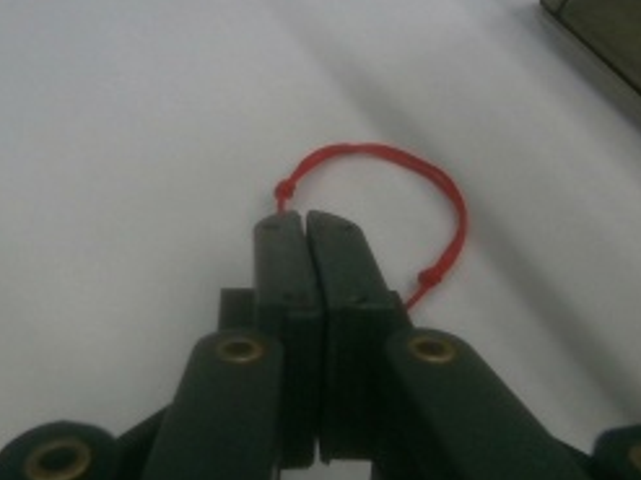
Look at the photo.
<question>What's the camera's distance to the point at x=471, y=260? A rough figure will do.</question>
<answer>14 cm</answer>
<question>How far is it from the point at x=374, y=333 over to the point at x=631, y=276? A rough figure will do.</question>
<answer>10 cm</answer>
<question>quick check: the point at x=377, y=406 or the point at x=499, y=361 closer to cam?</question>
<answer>the point at x=377, y=406</answer>
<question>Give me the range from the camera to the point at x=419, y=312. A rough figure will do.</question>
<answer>13 cm</answer>
